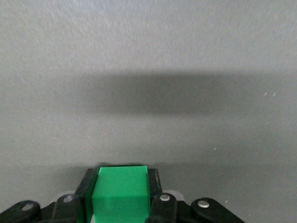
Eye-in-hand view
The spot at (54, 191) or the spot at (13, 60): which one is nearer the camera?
The spot at (13, 60).

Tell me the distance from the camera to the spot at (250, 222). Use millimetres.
183 mm.

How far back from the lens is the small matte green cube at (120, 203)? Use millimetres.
131 mm.

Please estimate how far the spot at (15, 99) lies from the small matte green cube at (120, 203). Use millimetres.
101 mm.

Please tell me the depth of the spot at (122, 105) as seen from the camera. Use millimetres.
155 mm.

